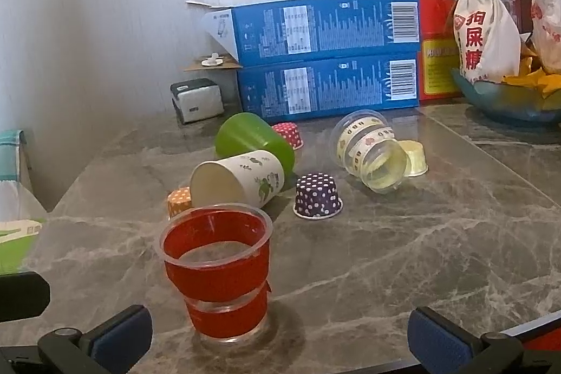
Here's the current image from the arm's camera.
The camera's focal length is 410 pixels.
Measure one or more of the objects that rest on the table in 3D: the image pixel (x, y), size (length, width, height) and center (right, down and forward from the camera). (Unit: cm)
clear plastic cup: [240, 319]; [5.2, 1.1, 3.7]; [-3.1, 8.6, 25.0] cm

